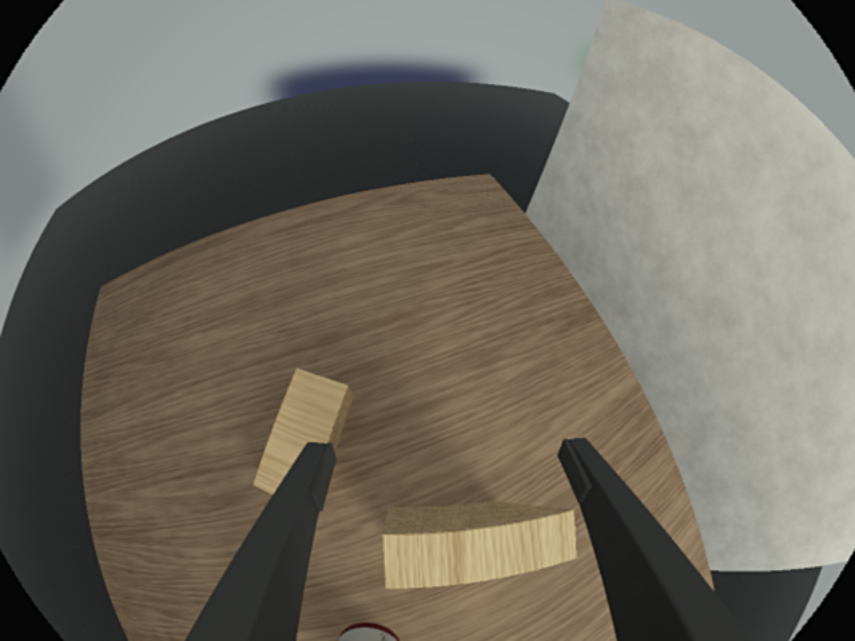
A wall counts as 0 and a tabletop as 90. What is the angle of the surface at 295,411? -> 90 degrees.
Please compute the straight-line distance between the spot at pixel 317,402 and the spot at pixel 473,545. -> 0.204 meters.
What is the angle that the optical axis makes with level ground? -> 60 degrees.
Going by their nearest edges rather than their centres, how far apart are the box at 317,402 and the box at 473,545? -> 0.073 meters.
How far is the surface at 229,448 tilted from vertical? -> 90 degrees.
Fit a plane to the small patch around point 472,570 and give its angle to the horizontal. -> 0 degrees.
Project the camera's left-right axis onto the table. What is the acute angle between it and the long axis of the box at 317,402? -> 76 degrees.
